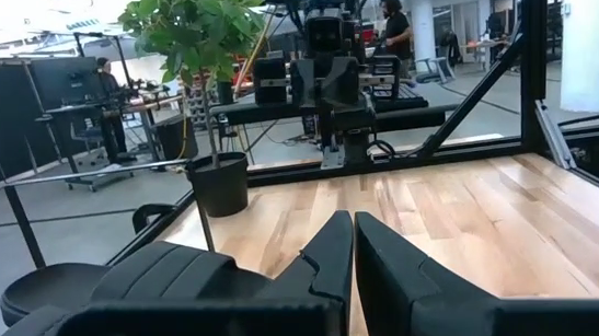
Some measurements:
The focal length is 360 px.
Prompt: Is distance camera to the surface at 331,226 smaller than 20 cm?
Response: Yes.

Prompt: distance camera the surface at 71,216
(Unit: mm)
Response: Looks like 2969 mm.

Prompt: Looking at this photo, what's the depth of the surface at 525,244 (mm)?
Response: Looks like 416 mm.

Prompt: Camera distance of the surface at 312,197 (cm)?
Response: I'd say 67.3 cm.

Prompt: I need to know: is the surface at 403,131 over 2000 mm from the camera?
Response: No.

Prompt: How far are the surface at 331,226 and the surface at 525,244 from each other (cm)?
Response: The distance is about 42.7 cm.

